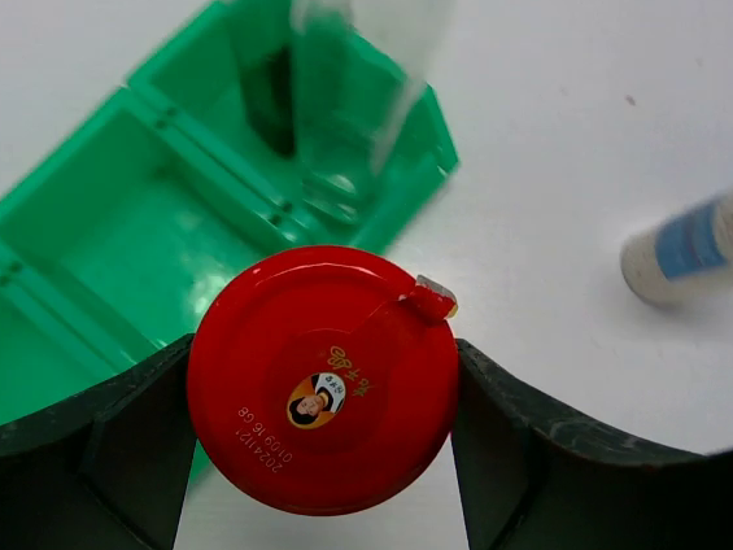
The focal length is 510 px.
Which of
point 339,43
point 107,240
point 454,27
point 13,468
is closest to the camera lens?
point 13,468

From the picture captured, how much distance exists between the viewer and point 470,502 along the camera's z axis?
11.8 cm

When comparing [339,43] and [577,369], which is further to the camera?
[577,369]

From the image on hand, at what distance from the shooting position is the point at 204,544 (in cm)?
31.3

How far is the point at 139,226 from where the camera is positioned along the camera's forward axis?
0.348 metres

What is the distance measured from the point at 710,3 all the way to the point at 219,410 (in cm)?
52.7

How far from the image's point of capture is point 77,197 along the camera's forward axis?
1.024ft

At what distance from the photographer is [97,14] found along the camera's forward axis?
0.380 meters

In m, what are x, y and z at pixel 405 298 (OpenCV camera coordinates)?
(0.009, 0.005, 0.116)

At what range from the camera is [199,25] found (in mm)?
309

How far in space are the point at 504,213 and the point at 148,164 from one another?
256 mm

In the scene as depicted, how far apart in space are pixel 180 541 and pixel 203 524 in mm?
17

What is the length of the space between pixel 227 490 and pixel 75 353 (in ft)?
0.441

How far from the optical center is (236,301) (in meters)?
0.117

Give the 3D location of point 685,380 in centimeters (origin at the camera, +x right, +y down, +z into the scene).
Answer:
(23.1, 7.7, 37.3)

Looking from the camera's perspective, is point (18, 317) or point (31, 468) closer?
point (31, 468)

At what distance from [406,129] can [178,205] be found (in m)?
0.166

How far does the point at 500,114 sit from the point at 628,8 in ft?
0.502

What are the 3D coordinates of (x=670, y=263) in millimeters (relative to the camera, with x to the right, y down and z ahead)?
(196, -7, 336)

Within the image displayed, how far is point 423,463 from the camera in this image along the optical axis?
118 millimetres

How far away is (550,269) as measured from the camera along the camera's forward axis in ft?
1.243

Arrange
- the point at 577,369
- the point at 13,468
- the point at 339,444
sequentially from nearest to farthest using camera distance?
the point at 13,468, the point at 339,444, the point at 577,369

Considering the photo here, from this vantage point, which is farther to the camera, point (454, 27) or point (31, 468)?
point (454, 27)
